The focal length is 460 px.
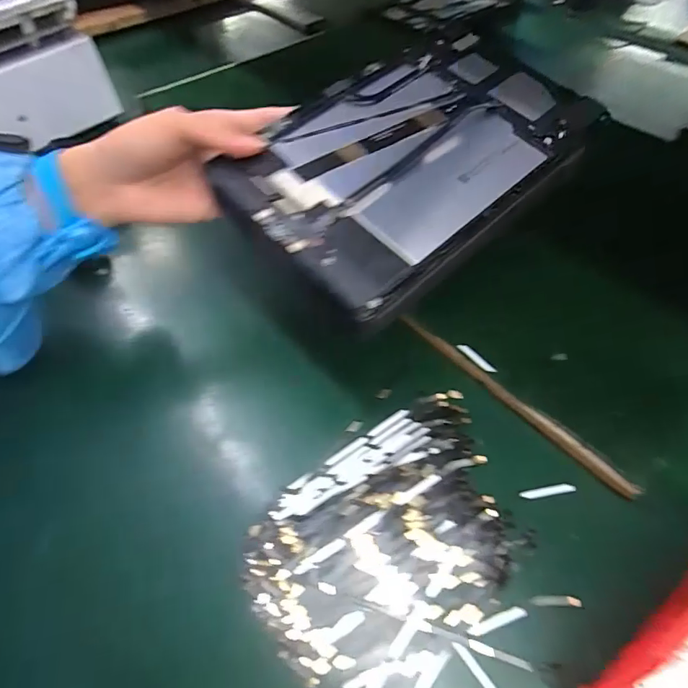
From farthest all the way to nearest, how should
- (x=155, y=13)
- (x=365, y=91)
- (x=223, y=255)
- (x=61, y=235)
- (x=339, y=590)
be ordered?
(x=155, y=13), (x=223, y=255), (x=365, y=91), (x=61, y=235), (x=339, y=590)

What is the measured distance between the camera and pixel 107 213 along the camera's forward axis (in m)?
0.301

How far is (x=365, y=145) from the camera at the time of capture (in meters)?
0.300

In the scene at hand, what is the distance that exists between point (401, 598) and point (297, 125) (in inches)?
11.79

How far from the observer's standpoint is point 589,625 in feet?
0.820

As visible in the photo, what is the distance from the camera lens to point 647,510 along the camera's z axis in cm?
28.4

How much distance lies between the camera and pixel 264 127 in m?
0.304

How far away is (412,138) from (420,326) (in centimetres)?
13.6

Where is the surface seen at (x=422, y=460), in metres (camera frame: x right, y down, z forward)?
(0.052, 0.077, 0.304)

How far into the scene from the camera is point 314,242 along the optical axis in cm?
26.4

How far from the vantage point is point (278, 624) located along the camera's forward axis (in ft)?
0.831

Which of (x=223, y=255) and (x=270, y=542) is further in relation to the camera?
(x=223, y=255)

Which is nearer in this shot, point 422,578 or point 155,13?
point 422,578

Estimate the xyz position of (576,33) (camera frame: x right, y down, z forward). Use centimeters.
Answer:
(37.1, -49.5, 73.5)

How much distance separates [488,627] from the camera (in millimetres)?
252

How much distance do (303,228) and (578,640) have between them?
0.271m

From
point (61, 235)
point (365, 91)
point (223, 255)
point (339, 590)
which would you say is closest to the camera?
point (339, 590)

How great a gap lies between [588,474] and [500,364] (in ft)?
0.298

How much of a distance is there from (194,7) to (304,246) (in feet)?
2.780

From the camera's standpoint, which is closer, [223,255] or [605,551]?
[605,551]

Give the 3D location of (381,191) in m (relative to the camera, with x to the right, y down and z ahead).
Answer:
(0.024, -0.095, 0.288)

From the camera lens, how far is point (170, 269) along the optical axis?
1.328 ft

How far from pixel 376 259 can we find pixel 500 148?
0.399 ft
